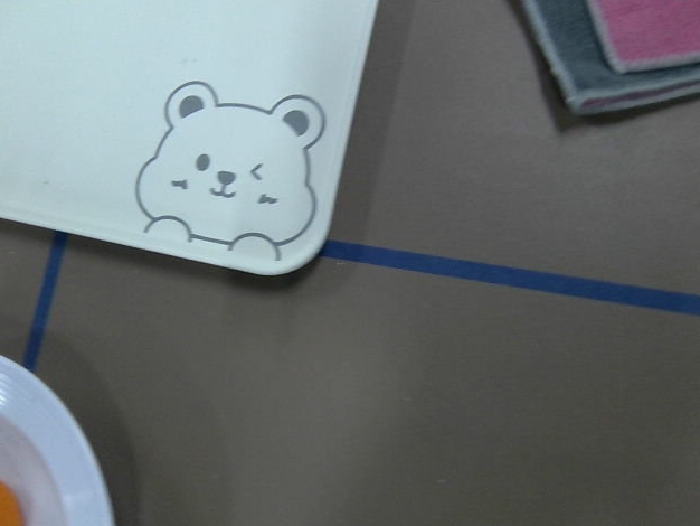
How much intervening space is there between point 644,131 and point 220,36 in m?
0.256

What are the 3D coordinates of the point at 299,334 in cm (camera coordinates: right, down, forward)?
(-2.8, 4.0, 28.9)

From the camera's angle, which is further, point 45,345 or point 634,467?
point 45,345

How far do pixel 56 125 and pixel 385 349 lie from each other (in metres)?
0.262

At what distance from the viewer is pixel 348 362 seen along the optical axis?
0.920 feet

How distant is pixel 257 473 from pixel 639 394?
199 mm

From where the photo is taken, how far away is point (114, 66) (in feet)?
1.120

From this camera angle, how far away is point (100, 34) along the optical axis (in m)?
0.348

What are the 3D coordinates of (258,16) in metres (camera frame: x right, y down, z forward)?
(-0.058, -0.157, 0.328)

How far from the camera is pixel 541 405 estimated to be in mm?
257

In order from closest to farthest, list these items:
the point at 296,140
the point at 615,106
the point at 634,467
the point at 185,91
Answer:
the point at 634,467 → the point at 615,106 → the point at 296,140 → the point at 185,91

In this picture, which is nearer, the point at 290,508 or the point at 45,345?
the point at 290,508

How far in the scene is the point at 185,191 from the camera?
0.315 m

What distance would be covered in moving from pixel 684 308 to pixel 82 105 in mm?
375

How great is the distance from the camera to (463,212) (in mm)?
281

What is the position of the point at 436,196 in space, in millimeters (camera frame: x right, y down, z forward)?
(48, -37, 286)

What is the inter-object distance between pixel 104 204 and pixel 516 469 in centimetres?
28.3

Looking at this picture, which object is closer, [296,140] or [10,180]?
[296,140]

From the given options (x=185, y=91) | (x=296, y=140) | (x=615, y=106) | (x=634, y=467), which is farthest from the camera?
(x=185, y=91)

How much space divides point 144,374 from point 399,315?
153mm

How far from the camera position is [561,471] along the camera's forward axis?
0.251m

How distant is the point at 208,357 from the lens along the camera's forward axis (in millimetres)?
296

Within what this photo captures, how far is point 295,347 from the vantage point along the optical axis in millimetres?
288
